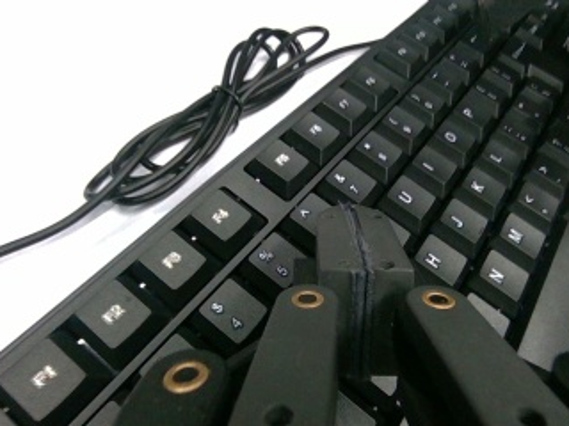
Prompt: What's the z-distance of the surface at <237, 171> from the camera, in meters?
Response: 0.130

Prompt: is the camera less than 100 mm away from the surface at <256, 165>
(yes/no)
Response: no

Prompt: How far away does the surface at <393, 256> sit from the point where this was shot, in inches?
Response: 3.0

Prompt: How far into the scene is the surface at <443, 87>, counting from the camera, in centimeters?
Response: 16.1

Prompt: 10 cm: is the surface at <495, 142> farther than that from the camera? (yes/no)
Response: yes

